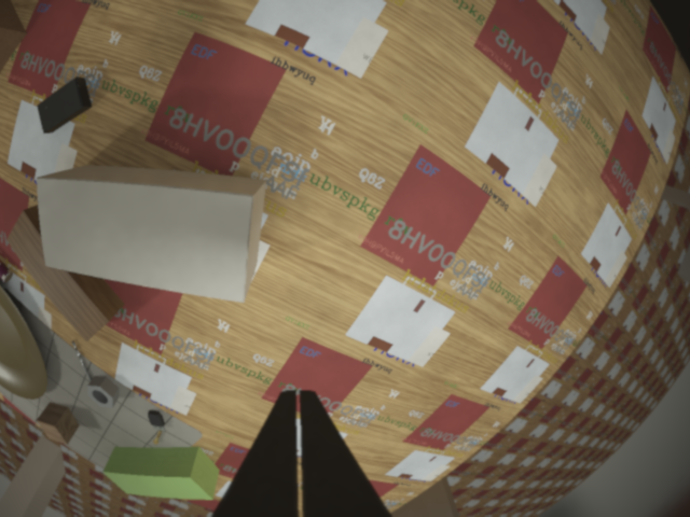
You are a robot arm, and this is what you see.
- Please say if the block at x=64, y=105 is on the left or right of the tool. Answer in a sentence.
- To line up with the block at x=64, y=105, the gripper must shift left.
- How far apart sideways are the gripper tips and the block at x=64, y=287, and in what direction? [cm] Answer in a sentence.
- The side-to-side move that centers the gripper on the block at x=64, y=287 is 19.0 cm left.
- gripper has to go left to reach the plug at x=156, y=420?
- Yep
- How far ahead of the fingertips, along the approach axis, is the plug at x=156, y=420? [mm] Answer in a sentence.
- Along the gripper's pointing direction, the plug at x=156, y=420 lies ahead of the fingertips by 138 mm.
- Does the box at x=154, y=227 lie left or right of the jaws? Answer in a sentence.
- Horizontally, the box at x=154, y=227 is offset from the gripper to the left.
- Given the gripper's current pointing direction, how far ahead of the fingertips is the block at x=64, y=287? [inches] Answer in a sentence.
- In the gripper's forward direction, the gap from the tips to the block at x=64, y=287 measures 4.7 in.
